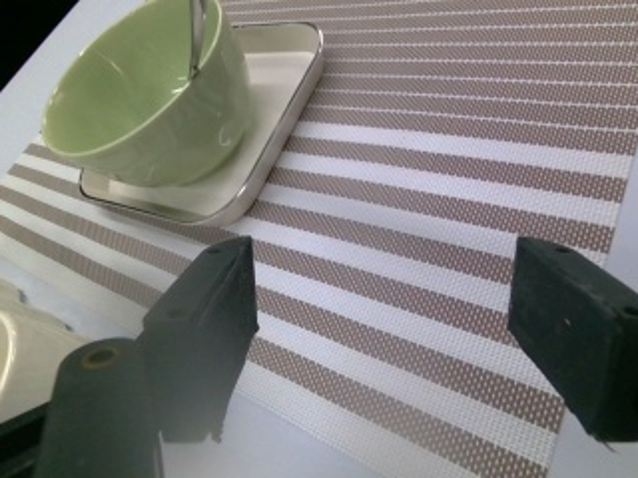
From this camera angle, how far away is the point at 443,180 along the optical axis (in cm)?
20.0

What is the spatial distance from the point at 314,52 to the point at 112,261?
0.602ft

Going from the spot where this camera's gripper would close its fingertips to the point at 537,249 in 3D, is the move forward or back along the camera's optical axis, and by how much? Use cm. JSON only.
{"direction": "back", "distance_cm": 2.6}

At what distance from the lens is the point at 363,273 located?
196 mm

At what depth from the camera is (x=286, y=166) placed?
0.819ft

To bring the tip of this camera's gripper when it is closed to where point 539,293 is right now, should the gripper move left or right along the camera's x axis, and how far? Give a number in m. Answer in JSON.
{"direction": "right", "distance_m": 0.028}

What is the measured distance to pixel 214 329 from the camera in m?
0.08

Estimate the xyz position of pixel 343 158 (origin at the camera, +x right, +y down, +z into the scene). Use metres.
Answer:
(0.014, -0.044, 0.234)

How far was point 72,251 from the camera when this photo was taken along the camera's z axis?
30.0cm

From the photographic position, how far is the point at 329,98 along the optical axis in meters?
0.26

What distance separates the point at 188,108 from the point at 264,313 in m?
0.10

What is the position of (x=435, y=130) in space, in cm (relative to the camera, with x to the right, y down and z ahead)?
(5.9, -5.5, 21.5)

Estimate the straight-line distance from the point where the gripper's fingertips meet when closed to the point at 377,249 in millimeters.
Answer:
87

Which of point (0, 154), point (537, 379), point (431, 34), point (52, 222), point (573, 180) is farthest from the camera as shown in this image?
point (0, 154)

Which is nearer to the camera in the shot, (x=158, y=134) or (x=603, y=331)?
(x=603, y=331)

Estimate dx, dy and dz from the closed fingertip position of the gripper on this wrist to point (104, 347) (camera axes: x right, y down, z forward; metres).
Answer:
(-0.049, 0.011, -0.043)

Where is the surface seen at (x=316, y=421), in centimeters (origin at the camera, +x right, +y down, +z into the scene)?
(-0.1, 7.3, 17.5)

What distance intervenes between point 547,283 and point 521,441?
8.8cm

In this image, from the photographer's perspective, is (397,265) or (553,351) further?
(397,265)

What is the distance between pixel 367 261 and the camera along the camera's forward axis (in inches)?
7.79

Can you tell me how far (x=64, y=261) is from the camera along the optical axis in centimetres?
29.8

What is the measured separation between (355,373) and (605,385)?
0.12 meters

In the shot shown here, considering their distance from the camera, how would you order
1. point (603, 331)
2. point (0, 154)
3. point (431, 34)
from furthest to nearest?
1. point (0, 154)
2. point (431, 34)
3. point (603, 331)

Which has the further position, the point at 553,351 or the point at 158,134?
the point at 158,134

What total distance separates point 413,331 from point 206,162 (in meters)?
0.15

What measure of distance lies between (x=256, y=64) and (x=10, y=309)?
0.687 ft

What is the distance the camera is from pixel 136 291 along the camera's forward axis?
25.4 cm
